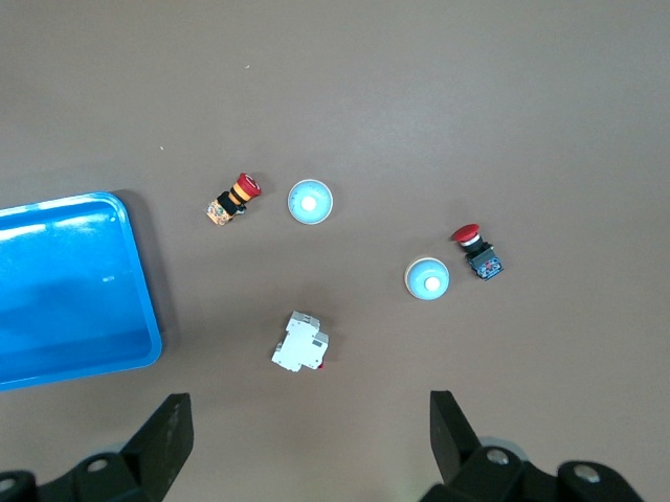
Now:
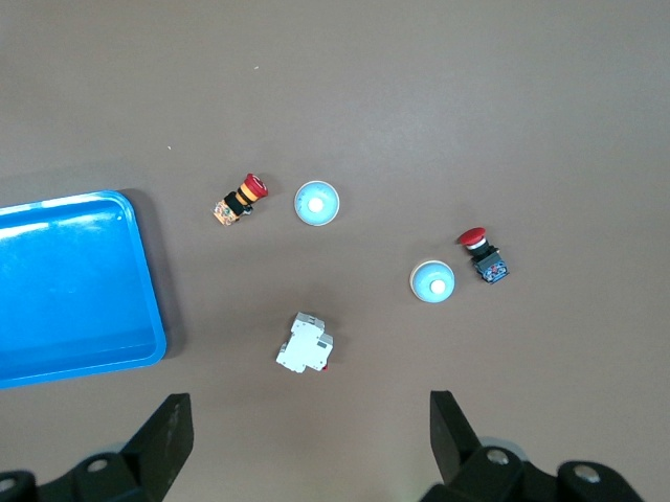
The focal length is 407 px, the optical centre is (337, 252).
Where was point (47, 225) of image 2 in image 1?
[41, 227]
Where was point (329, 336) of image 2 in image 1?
[324, 334]
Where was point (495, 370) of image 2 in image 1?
[491, 366]
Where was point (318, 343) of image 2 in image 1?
[314, 342]
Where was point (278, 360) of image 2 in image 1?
[274, 359]
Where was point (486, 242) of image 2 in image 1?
[480, 238]
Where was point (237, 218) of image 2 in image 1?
[230, 217]
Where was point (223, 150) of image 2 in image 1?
[215, 149]
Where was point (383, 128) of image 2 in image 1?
[375, 125]
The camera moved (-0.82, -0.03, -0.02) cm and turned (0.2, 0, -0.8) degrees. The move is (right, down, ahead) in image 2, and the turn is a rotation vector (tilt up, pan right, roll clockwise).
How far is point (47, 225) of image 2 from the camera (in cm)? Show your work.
Match in image 1: (41, 227)
Lens distortion: small
Corrected for the turn = (41, 227) rotated by (-0.2, 0, 0.8) degrees = (41, 224)
Parallax in x = 41 - 47 = -6 px, too small to triangulate
Estimated depth: about 59.2 cm
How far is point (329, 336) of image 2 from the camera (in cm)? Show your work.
Match in image 1: (324, 334)
Lens distortion: small
Corrected for the turn = (324, 334) rotated by (-0.2, 0, 0.8) degrees = (323, 335)
Parallax in x = 323 - 329 = -6 px, too small to triangulate
Estimated depth: about 60.1 cm
